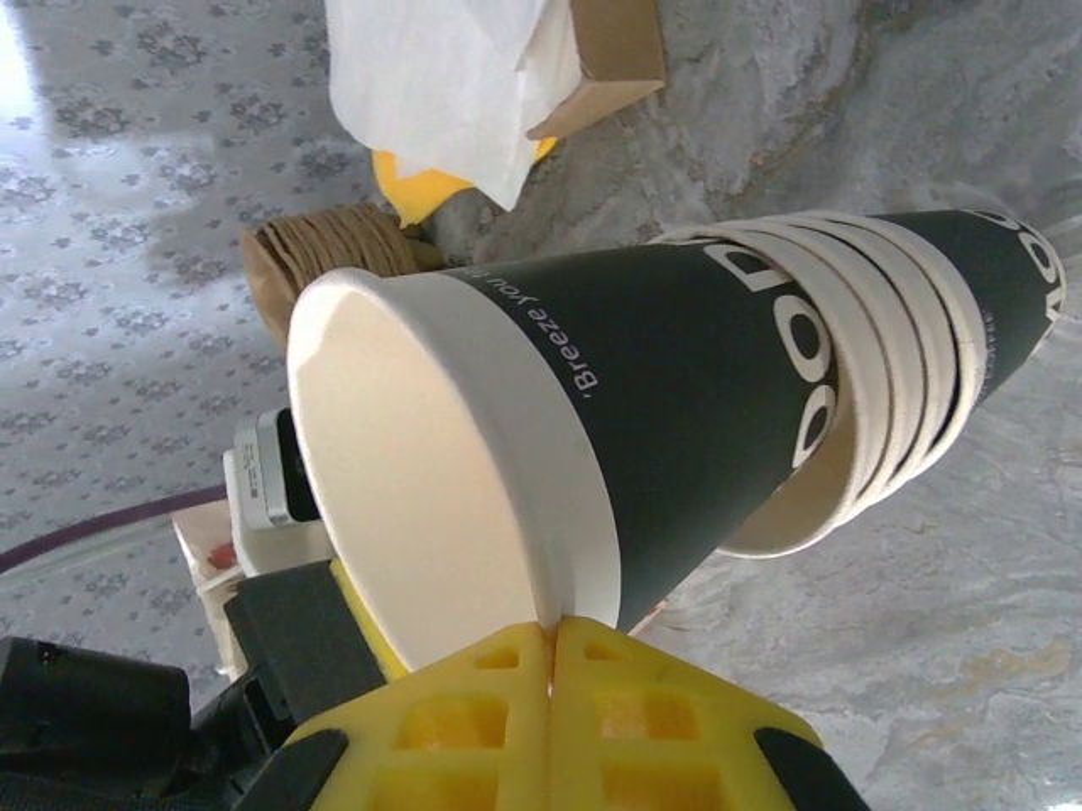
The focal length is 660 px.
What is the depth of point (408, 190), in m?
0.464
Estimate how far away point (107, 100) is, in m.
0.524
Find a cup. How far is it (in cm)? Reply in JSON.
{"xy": [535, 438], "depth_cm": 8.9}
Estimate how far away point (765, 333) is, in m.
0.128
